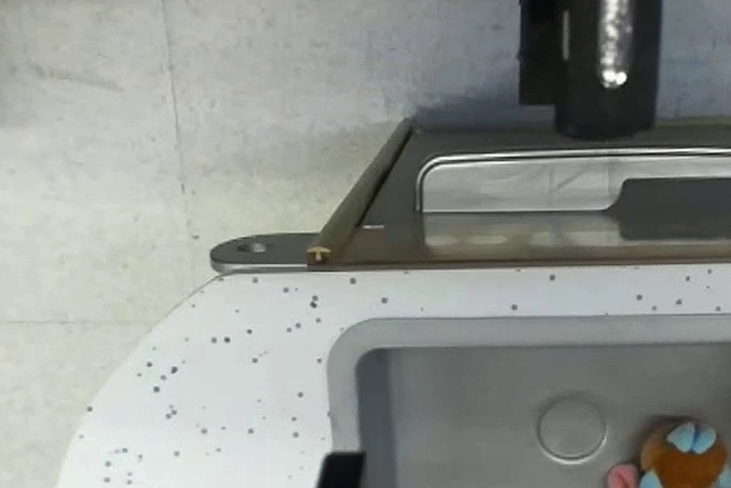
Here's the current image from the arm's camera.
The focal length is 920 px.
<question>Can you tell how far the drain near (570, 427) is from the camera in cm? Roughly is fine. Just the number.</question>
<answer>54</answer>
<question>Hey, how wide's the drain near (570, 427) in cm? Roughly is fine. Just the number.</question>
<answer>4</answer>
